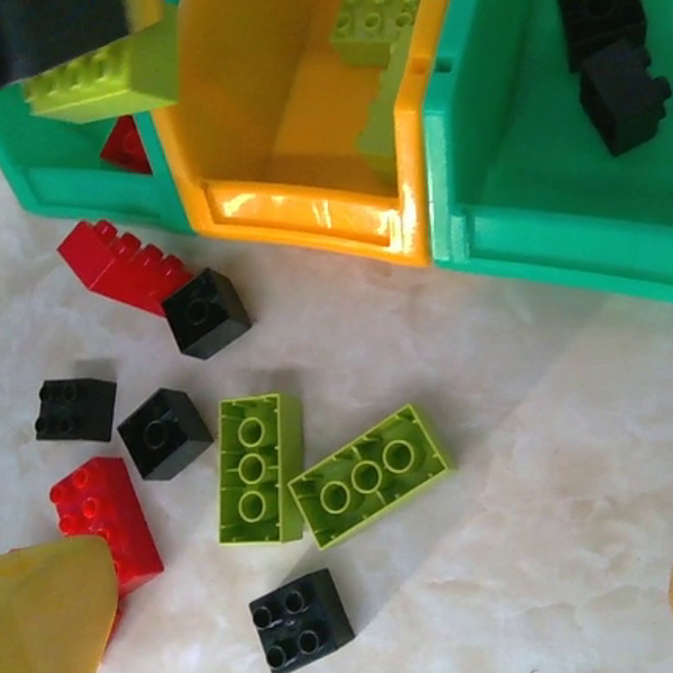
### If the gripper moves 9 cm in the direction it points, is it still short of the containers at <594, 241>, or not?
Yes

### For a straight-on approach to the containers at <594, 241>, what lateral and vertical repositioning does the gripper need first in centimeters? Reply in plain English.
Move the gripper 7.3 cm to the right and 0.7 cm up.

